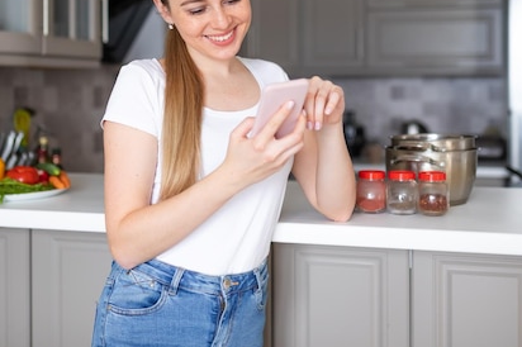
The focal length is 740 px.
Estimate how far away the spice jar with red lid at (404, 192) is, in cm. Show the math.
Opposite edges: (402, 170), (402, 214)
Real size ~ 10.0 cm
Size in the image = 214 - 170 = 44 px
Depth = focal length * real size / size in the image = 740 * 10.0 / 44 = 168.2 cm
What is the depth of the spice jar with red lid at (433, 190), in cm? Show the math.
Opposite edges: (433, 170), (433, 216)
Real size ~ 10.0 cm
Size in the image = 216 - 170 = 46 px
Depth = focal length * real size / size in the image = 740 * 10.0 / 46 = 160.9 cm
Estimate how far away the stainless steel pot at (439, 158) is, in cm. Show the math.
Opposite edges: (385, 168), (477, 168)
Real size ~ 21.6 cm
Size in the image = 477 - 385 = 92 px
Depth = focal length * real size / size in the image = 740 * 21.6 / 92 = 173.7 cm
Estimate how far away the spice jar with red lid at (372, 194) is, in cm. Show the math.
Opposite edges: (371, 169), (371, 213)
Real size ~ 10.0 cm
Size in the image = 213 - 169 = 44 px
Depth = focal length * real size / size in the image = 740 * 10.0 / 44 = 168.2 cm
